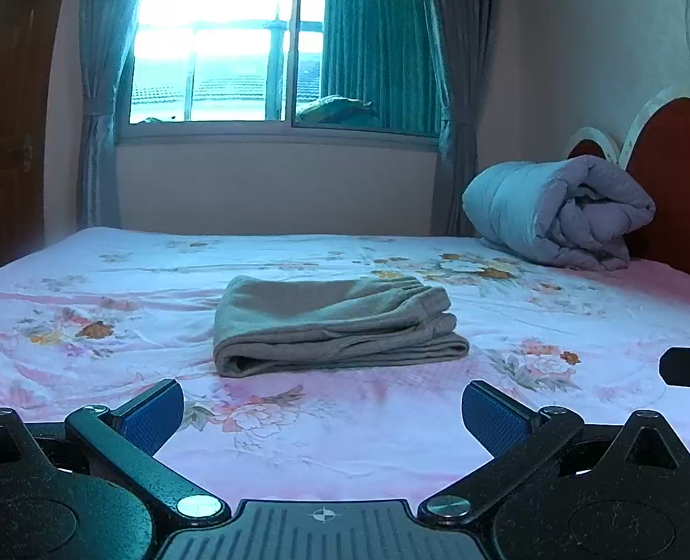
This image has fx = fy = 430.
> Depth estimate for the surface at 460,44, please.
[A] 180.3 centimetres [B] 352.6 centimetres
[A]
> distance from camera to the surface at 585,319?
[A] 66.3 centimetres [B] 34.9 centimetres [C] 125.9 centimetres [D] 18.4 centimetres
[A]
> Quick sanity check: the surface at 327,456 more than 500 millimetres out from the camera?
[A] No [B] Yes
[A]
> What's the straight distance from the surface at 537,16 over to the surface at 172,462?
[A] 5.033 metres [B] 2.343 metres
[B]
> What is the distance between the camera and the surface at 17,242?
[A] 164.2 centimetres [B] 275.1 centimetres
[A]
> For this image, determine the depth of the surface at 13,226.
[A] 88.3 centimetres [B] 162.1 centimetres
[B]
